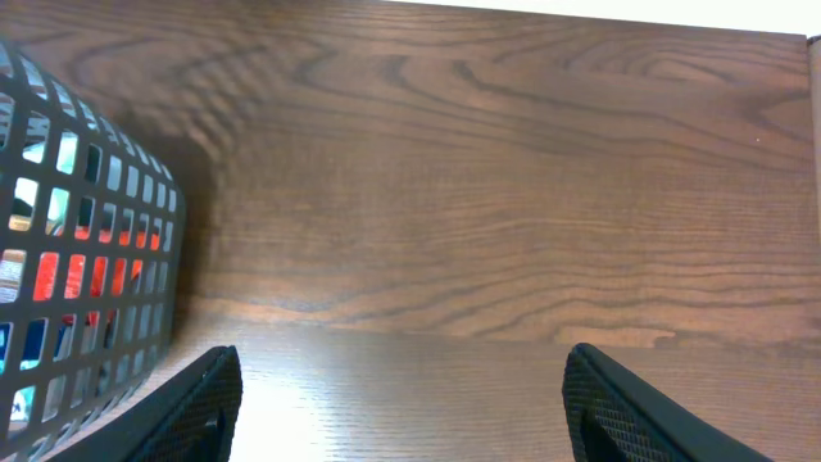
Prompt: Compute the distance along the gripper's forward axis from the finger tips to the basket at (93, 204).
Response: approx. 6.6 inches

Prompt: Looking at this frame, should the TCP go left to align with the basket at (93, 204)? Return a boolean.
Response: true

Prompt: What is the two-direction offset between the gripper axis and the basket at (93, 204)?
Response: 7.8 inches to the left / 0.9 inches down

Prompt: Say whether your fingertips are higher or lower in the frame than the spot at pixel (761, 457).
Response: higher

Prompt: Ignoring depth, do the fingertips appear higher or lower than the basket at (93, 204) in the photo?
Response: lower

